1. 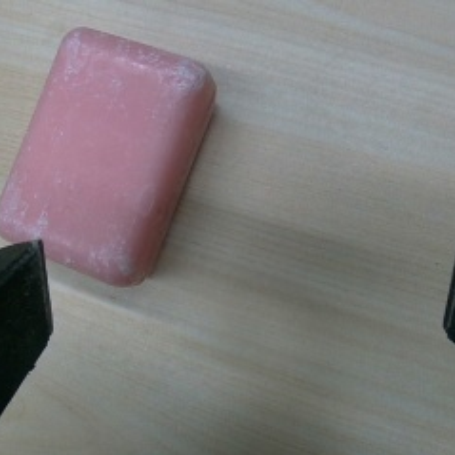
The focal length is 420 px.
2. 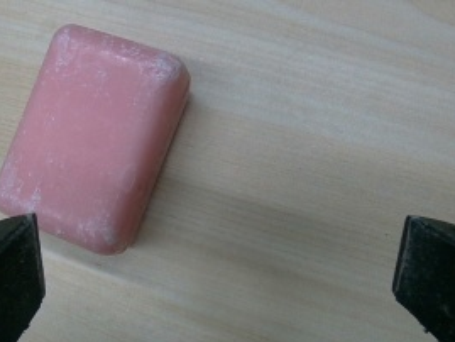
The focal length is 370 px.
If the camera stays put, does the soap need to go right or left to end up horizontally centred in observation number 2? Right.
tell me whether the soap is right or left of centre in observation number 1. Left.
